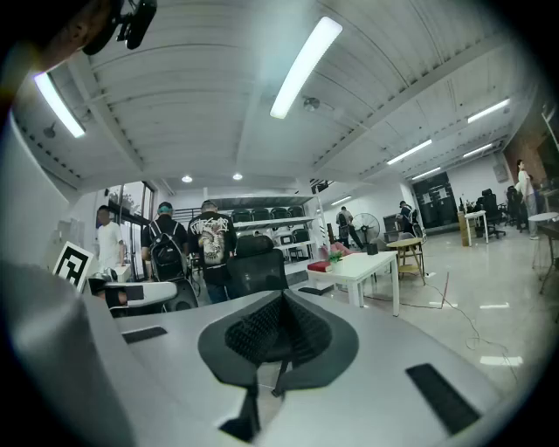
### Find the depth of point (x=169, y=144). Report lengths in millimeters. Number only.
1633

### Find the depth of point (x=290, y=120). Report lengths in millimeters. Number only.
1822

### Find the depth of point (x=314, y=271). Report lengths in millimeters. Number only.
1235

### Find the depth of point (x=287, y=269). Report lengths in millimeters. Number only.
2282

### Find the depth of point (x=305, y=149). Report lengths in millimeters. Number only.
2635

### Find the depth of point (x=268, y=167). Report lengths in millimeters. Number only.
2874

